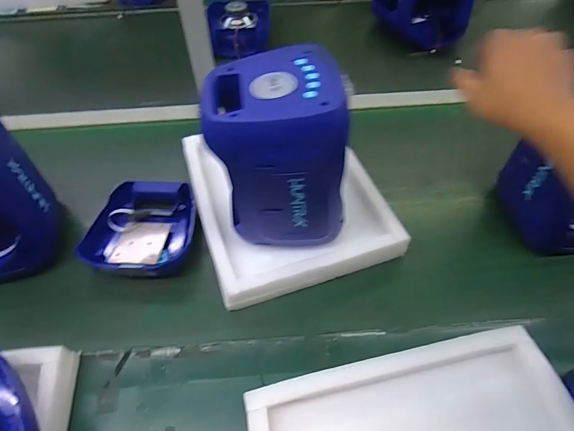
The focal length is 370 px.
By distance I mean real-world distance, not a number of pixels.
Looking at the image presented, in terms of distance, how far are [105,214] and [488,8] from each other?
1515 mm

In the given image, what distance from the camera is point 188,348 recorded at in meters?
0.493

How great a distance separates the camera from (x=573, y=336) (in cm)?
50.4

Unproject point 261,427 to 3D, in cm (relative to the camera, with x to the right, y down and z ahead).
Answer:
(-2.7, 23.0, 39.9)

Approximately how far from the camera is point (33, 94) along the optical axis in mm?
1374

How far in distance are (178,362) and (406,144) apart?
2.615ft

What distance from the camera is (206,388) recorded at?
46.1 cm

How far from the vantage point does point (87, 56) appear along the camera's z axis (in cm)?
139.6

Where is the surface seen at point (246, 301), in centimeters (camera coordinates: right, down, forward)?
(-5.8, 12.2, 52.2)

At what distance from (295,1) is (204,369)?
3.592ft

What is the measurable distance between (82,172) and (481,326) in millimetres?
738

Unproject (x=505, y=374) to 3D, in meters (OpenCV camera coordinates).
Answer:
(0.260, 0.189, 0.437)

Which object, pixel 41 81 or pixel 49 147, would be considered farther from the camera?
pixel 41 81

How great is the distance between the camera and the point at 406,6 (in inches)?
38.94

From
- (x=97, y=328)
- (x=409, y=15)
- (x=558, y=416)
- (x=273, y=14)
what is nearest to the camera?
(x=558, y=416)

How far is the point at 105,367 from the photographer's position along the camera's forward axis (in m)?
0.478

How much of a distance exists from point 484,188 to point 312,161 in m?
0.543

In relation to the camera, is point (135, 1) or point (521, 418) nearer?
point (521, 418)

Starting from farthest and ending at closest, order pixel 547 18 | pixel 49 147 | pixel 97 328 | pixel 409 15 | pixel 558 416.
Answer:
1. pixel 547 18
2. pixel 409 15
3. pixel 97 328
4. pixel 49 147
5. pixel 558 416

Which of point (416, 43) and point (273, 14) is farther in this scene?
point (273, 14)

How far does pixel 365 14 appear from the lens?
3.649 feet

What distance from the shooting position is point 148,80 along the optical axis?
59.36 inches

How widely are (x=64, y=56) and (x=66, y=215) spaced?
1005 mm
